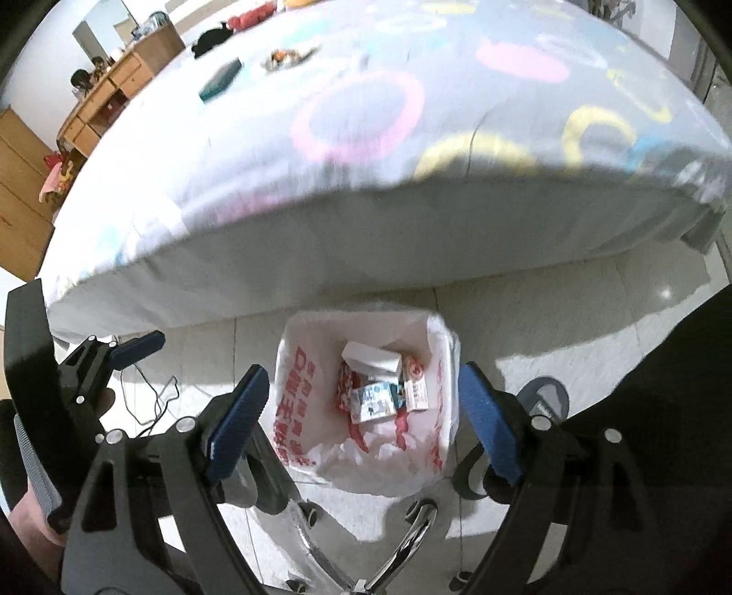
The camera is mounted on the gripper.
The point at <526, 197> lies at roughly 19.1 centimetres from the camera.
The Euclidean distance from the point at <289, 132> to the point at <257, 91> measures 13.1 centimetres.
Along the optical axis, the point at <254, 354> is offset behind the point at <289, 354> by 25.5 centimetres.
